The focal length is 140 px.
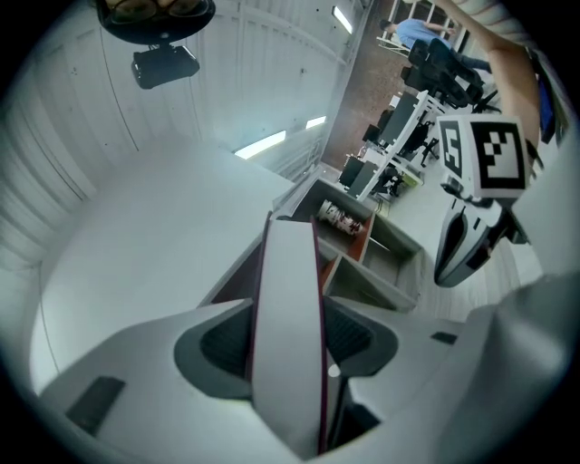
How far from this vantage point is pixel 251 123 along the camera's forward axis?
165.8cm

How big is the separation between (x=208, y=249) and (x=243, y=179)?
38.9 cm

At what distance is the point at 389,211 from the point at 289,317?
3.38 metres

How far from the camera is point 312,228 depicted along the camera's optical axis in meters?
0.12

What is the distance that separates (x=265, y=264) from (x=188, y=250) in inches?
18.94

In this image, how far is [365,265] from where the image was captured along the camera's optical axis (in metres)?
0.52

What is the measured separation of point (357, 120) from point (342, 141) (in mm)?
867

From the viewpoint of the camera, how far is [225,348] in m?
0.06

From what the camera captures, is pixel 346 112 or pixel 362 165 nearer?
pixel 362 165

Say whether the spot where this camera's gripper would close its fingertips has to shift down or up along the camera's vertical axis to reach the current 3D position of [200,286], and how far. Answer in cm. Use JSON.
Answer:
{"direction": "down", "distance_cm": 12.6}

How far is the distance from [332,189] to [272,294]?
20.39 inches

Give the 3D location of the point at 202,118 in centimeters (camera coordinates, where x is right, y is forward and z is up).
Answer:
(-91.6, 104.3, 119.6)

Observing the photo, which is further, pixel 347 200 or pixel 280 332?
pixel 347 200

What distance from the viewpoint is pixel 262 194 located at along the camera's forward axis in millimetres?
613

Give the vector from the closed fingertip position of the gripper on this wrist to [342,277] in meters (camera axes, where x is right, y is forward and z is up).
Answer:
(0.186, 0.361, -0.118)

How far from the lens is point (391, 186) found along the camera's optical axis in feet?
8.55

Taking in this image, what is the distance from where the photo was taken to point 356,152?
13.261ft

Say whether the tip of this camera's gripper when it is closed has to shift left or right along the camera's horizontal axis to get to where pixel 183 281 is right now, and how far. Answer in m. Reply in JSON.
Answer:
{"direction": "left", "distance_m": 0.362}

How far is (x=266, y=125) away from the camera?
1.93 metres

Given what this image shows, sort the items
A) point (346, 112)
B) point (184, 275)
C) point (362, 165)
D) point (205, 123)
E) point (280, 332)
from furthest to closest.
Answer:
point (346, 112) > point (362, 165) > point (205, 123) > point (184, 275) > point (280, 332)

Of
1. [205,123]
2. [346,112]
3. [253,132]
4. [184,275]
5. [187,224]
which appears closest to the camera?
[184,275]

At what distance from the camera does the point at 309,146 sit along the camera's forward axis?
356.7 centimetres

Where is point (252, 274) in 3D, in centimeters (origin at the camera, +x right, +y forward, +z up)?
(-12.5, 44.0, -14.4)

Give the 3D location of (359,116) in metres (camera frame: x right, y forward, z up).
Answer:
(2.166, 3.219, 3.584)

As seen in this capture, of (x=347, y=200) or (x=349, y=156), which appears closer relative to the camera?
(x=347, y=200)

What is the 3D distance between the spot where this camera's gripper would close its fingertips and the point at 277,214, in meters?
0.29

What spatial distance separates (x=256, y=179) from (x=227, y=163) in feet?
0.79
